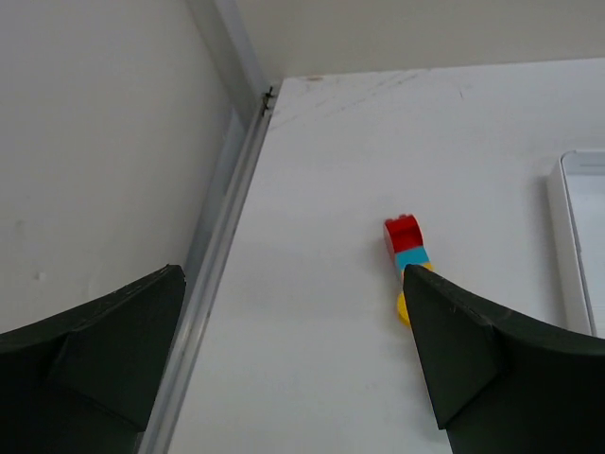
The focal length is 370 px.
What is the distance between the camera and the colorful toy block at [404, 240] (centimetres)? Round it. ~39 cm
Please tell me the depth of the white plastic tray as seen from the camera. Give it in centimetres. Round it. ~43 cm
